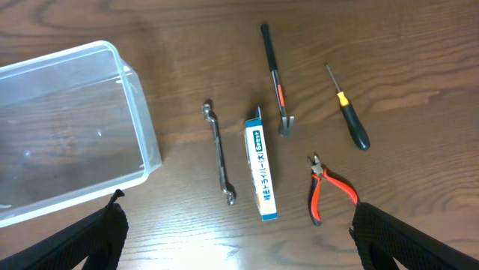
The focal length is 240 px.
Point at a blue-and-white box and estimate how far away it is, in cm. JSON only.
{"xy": [257, 153], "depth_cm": 31.8}
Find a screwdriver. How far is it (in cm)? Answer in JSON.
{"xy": [358, 133], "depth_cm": 38.0}
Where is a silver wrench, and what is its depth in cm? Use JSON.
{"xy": [210, 116], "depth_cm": 38.8}
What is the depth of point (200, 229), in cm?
39.0
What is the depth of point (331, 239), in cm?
39.3
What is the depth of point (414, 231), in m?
0.07
